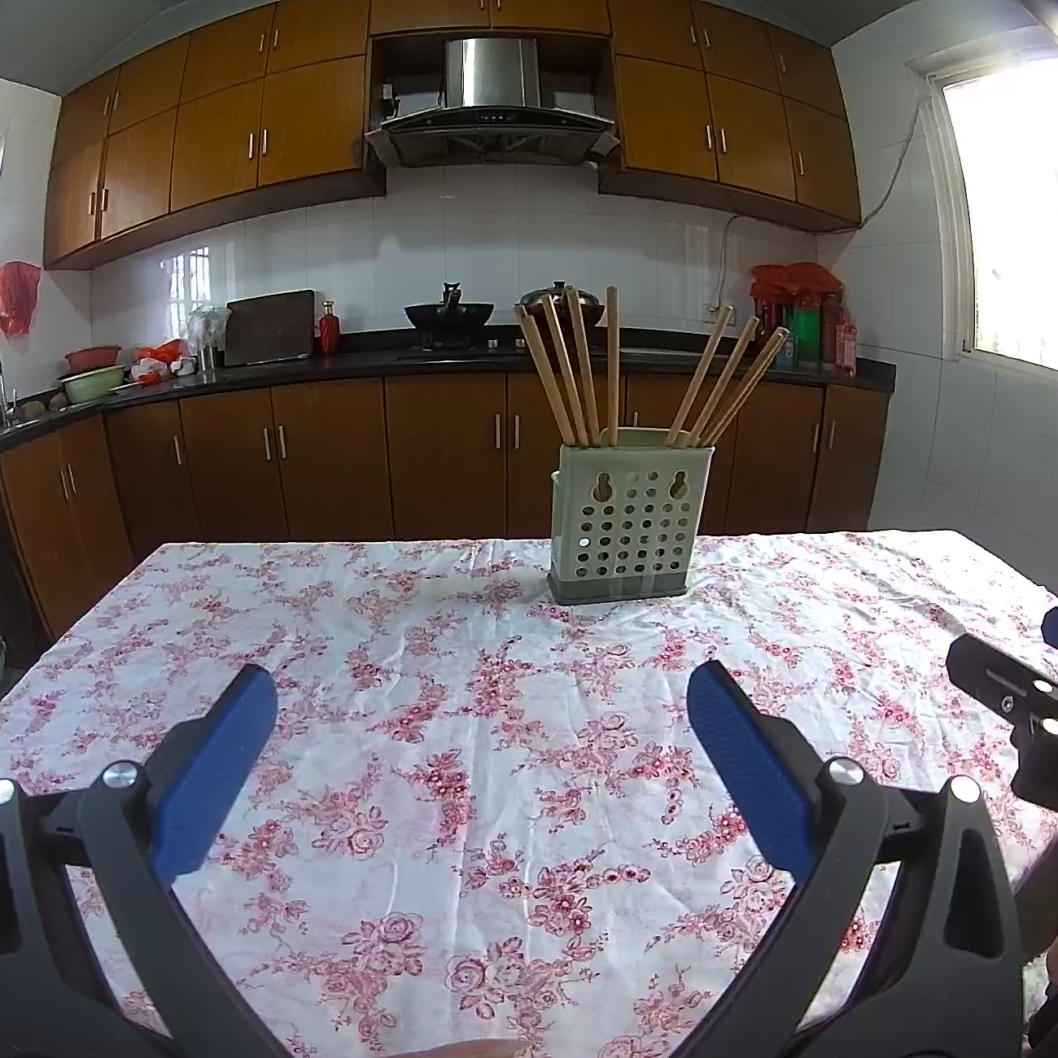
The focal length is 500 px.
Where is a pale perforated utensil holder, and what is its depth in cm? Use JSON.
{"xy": [624, 512], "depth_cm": 39.6}
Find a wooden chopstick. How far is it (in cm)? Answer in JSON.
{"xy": [520, 313], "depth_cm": 30.1}
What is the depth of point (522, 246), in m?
1.78
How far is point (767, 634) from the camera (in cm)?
36.8
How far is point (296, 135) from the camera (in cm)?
126.1
